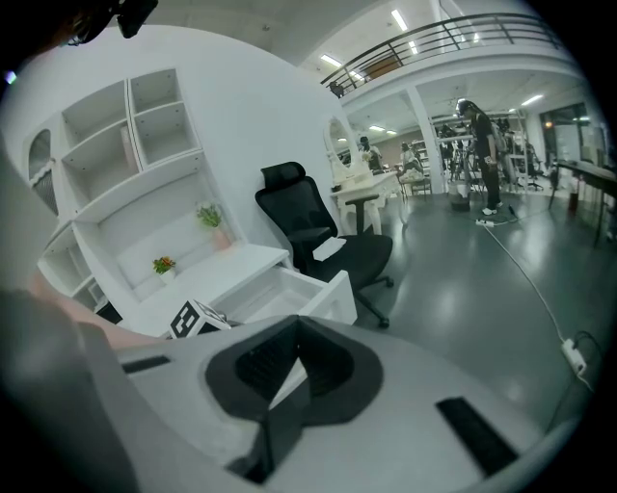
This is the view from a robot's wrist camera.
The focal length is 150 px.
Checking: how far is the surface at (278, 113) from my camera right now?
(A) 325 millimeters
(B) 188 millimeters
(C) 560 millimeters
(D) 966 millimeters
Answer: D
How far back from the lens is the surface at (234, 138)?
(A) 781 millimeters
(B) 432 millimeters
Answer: A
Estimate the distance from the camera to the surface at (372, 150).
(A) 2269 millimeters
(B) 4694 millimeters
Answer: A
